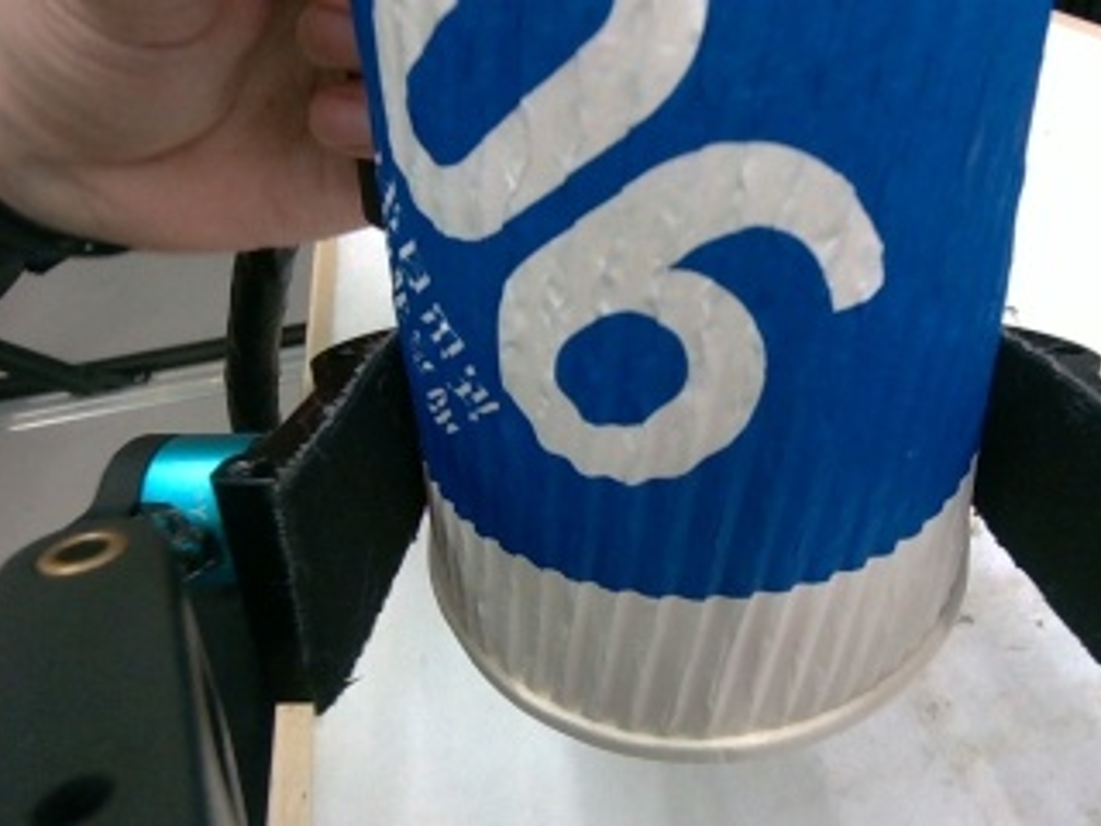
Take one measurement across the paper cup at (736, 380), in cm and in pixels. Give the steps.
True size ≈ 6.2 cm
Endpoints: (414, 380), (989, 380)
Size in pixels = 989 - 414 = 575 px
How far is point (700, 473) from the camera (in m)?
0.071
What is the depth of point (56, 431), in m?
1.483
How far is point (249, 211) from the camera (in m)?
0.181
